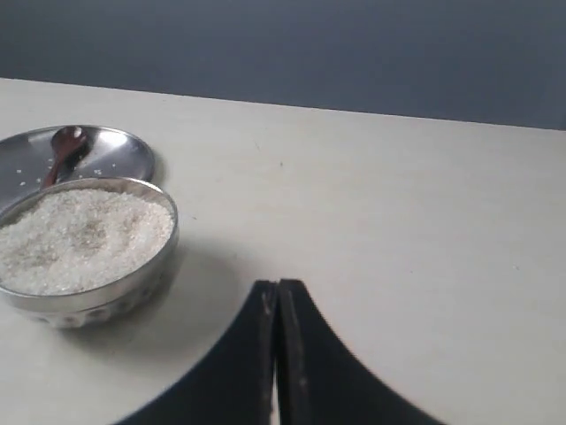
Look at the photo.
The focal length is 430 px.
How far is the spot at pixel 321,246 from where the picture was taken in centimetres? 41.8cm
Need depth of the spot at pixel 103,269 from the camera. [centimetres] 30.1cm
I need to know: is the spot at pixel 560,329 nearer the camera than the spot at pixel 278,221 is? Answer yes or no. Yes
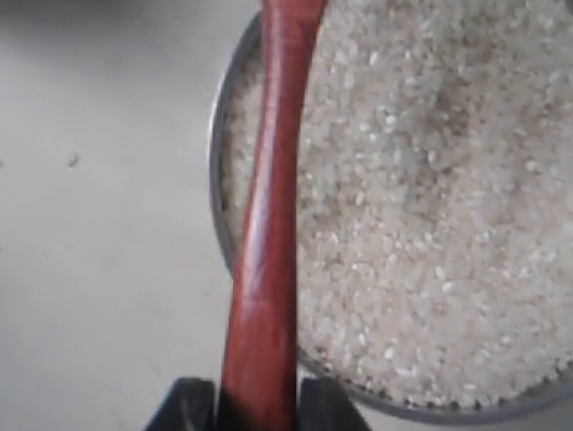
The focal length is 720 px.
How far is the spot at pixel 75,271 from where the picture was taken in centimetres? 25.6cm
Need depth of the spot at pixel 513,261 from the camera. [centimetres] 21.7cm
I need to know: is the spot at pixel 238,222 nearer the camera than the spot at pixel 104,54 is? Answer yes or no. Yes
